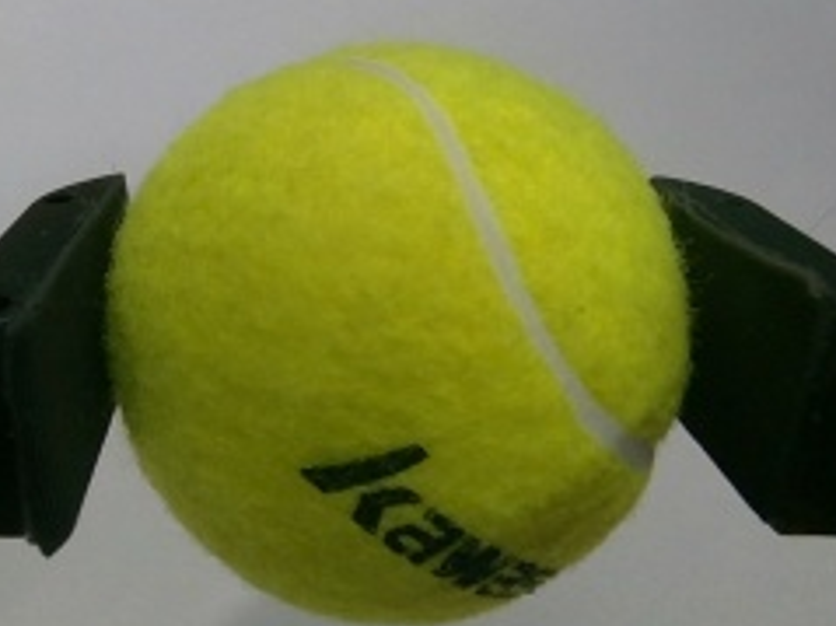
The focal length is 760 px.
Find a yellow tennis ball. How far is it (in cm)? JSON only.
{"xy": [400, 333], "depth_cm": 7.3}
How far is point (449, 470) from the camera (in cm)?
7.5
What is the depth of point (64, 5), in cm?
31.0
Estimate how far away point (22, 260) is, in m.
0.086
